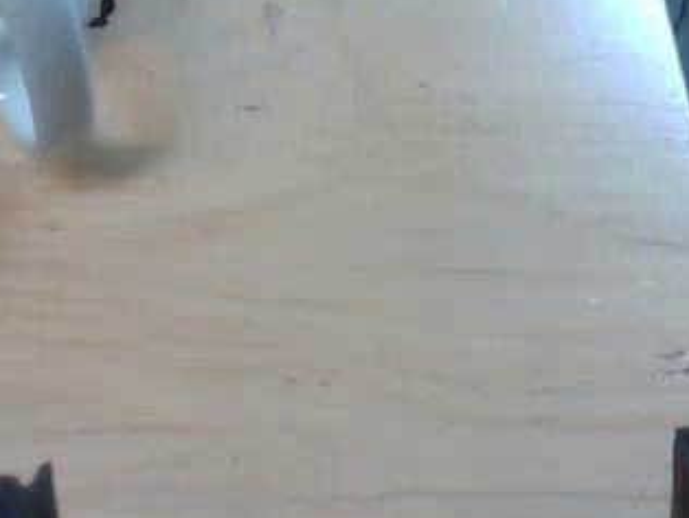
As for the surface at <196, 86> and the surface at <75, 93>, the farther away is the surface at <196, 86>.
The range from the camera to the surface at <275, 257> is 346 millimeters.
The surface at <558, 86> has a depth from the camera of 380 millimeters.
From the lens, the surface at <413, 29> is about 387 millimeters away.
